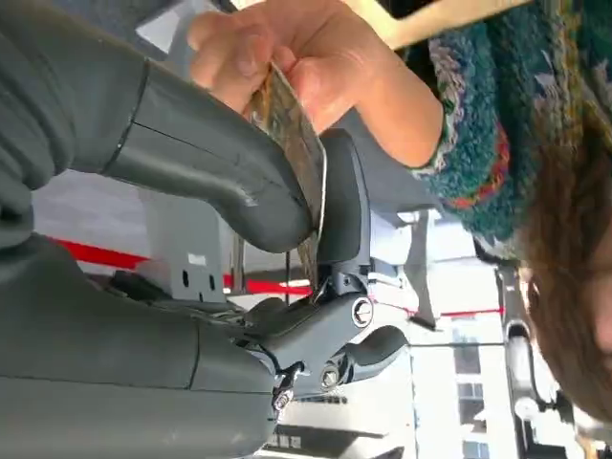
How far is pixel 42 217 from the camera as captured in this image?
11.449ft

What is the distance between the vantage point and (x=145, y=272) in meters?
1.22

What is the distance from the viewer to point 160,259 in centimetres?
120.7

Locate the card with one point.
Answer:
(296, 144)

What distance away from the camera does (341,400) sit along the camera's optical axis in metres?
5.09

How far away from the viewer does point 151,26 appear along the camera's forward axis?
143.7 cm

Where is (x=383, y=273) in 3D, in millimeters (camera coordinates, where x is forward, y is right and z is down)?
(5665, 1076, 612)

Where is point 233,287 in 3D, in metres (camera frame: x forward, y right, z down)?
(1.721, -0.296, 0.239)

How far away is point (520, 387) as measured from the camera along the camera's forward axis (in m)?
1.59

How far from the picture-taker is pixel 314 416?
5.11 metres

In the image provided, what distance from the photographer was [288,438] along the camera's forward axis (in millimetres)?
5101
